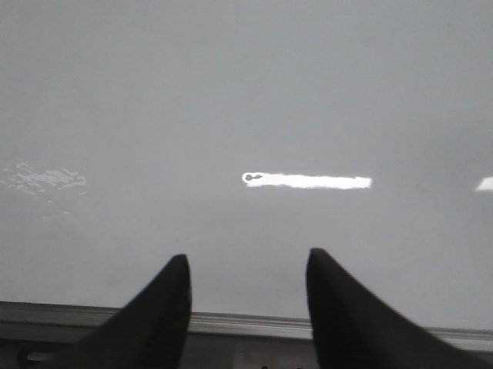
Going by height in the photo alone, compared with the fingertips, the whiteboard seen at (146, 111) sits higher.
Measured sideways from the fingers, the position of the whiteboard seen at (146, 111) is 3.8 inches left.
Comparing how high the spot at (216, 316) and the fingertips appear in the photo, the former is lower.
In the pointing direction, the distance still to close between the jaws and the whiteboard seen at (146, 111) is 10.5 inches.
